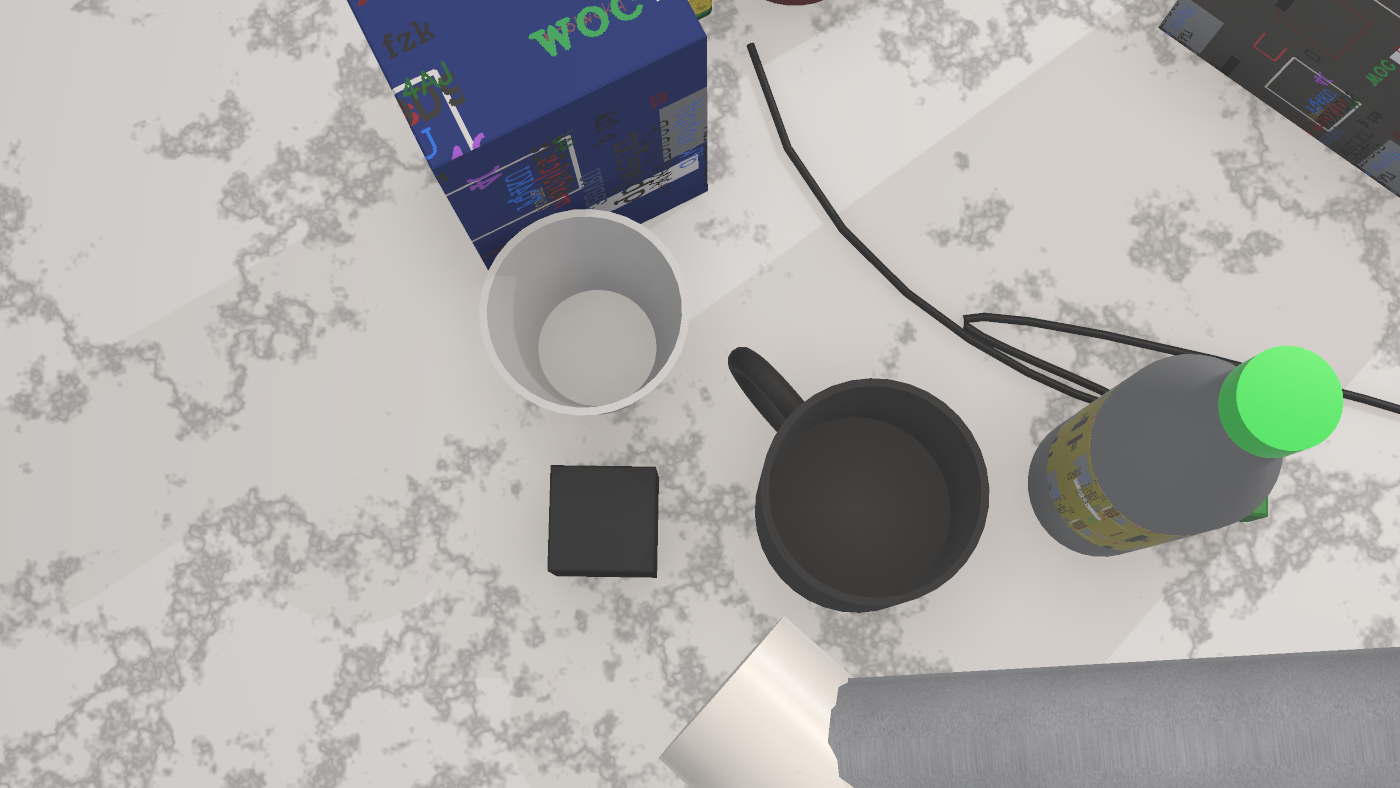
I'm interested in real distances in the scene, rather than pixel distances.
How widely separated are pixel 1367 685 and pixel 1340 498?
27.3 cm

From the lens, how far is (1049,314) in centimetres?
70.6

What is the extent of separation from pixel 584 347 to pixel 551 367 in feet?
0.053

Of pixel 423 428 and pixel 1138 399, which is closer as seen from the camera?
pixel 1138 399

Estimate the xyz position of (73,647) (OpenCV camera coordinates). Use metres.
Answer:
(-0.259, 0.105, 0.686)

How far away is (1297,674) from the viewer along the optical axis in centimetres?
44.8

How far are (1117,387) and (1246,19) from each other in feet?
0.635

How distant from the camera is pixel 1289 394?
1.530 ft

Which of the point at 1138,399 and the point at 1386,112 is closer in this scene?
the point at 1138,399

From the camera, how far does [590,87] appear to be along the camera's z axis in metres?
0.535

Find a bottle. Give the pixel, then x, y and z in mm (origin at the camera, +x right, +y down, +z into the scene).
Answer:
[1180, 448], at (151, 17, 521)

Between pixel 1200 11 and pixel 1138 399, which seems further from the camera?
pixel 1200 11

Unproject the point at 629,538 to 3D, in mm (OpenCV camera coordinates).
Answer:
(-28, 57, 650)

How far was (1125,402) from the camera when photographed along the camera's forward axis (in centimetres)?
55.3

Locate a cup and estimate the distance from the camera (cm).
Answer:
[584,312], 70.3 cm

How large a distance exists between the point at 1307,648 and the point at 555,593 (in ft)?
1.020

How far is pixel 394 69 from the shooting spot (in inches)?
21.11

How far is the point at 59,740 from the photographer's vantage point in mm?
680

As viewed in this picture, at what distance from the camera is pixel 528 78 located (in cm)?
53.5
